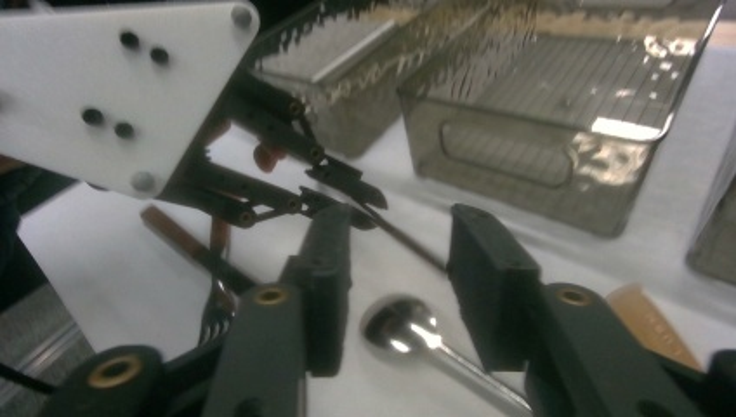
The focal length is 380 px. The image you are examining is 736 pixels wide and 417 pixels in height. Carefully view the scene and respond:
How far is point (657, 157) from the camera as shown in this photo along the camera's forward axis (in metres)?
0.264

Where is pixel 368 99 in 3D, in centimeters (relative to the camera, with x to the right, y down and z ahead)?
(0.1, -9.2, 32.0)

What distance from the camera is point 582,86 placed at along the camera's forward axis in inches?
13.18

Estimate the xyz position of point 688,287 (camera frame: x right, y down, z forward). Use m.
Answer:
(0.171, 0.042, 0.200)

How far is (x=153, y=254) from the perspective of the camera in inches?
12.26

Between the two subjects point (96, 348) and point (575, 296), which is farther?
point (96, 348)

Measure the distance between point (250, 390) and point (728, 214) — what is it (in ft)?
0.724

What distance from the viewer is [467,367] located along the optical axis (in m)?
0.196

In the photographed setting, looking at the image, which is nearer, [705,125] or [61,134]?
[61,134]

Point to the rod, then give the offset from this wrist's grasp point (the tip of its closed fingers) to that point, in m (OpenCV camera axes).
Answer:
(417, 244), offset (0.025, 0.018, 0.147)

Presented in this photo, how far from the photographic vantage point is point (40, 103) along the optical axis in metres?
0.101

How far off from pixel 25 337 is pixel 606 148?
5.149 feet

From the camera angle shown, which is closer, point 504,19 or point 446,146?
point 446,146

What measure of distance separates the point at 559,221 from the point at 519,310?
7.59 inches

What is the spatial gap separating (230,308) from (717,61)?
1.441ft

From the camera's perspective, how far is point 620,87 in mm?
322

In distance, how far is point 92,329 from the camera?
27.2 centimetres

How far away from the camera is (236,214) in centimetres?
17.1
